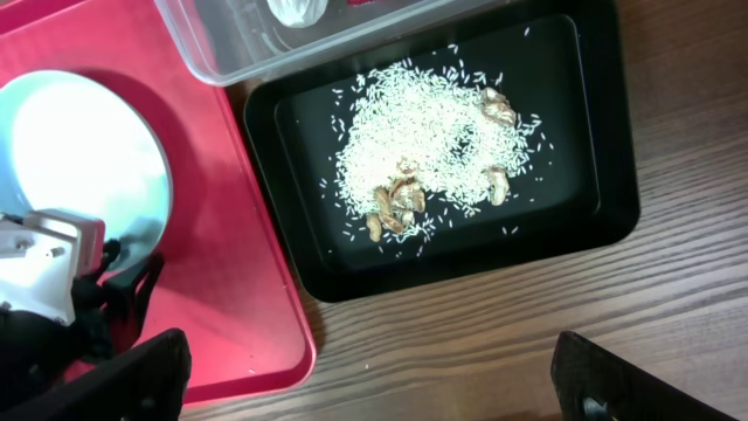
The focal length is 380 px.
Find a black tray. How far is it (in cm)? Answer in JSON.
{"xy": [559, 63], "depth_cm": 29.0}
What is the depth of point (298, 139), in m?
0.328
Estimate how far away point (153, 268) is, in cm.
34.0
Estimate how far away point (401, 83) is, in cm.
30.5
